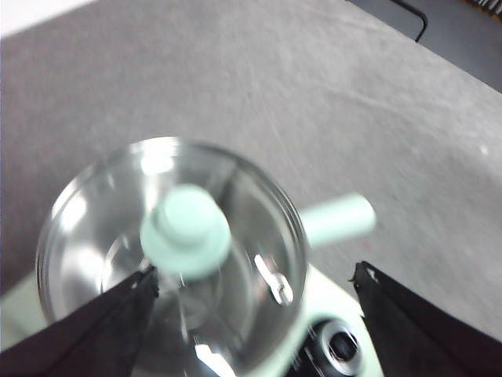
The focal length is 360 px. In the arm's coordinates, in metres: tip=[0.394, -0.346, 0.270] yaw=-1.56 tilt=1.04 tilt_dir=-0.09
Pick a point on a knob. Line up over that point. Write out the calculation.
Knob: at (186, 231)
Where the gripper would land: (233, 347)
Offset right in the picture ≈ -0.030 m
Offset up in the picture ≈ 0.043 m
Picture right, in the arm's axes = (cos(yaw), sin(yaw)) = (cos(-1.56), sin(-1.56)) = (0.011, -1.000)
Picture up, in the arm's axes = (-sin(yaw), cos(yaw)) = (1.000, 0.011)
Move = offset right × picture right + offset up × picture up = -0.030 × (0.011, -1.000) + 0.043 × (1.000, 0.011) = (0.043, 0.030) m
Target = tip + move = (0.394, -0.346) + (0.043, 0.030) = (0.437, -0.316) m
Length of the move = √(0.043² + 0.030²) = 0.052 m
Lined up to begin with (within 0.02 m)? 0.052 ≥ 0.02, so no
